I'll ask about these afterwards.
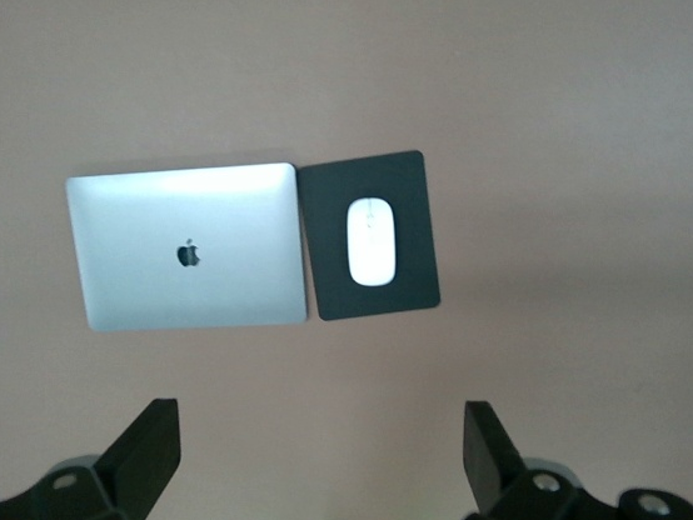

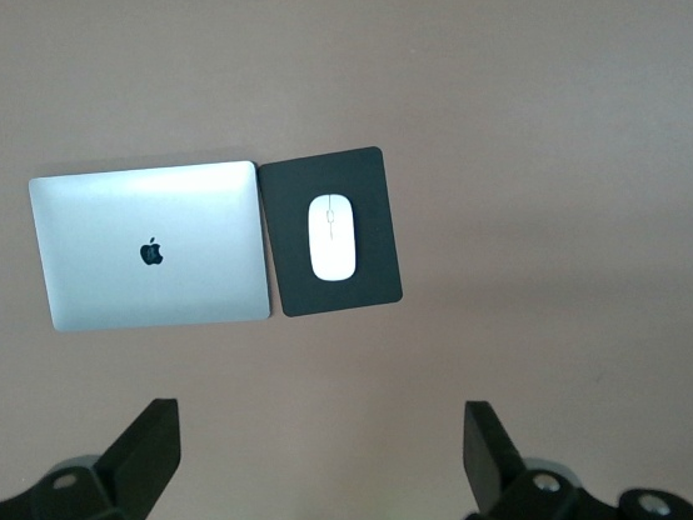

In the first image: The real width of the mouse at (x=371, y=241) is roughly 0.06 m.
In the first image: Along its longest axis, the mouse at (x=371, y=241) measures 0.11 m.
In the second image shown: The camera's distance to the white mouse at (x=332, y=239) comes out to 0.63 m.
